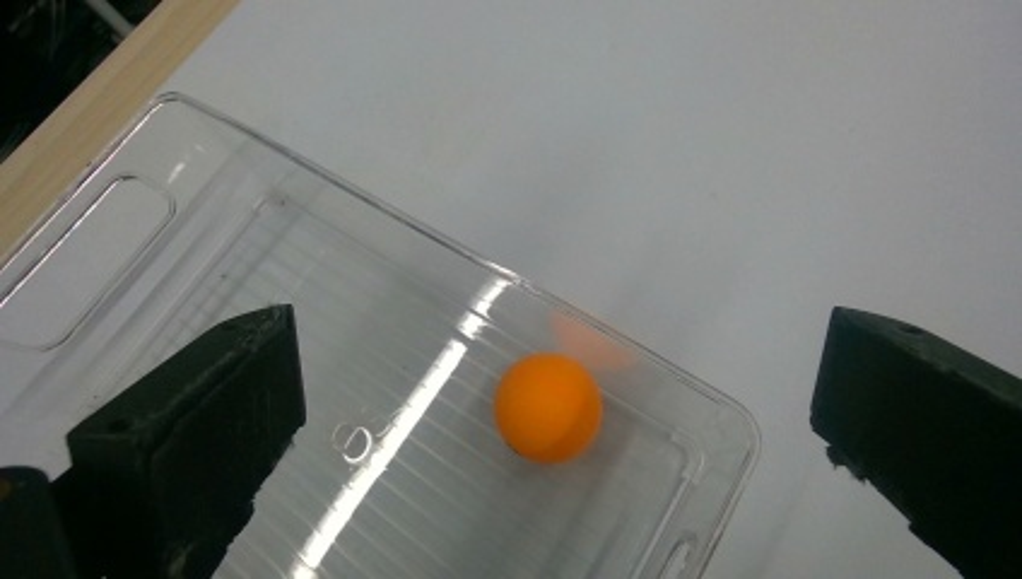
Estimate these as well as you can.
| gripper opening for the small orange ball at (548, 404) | 3.8 cm. |
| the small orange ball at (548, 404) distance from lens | 17.8 cm. |
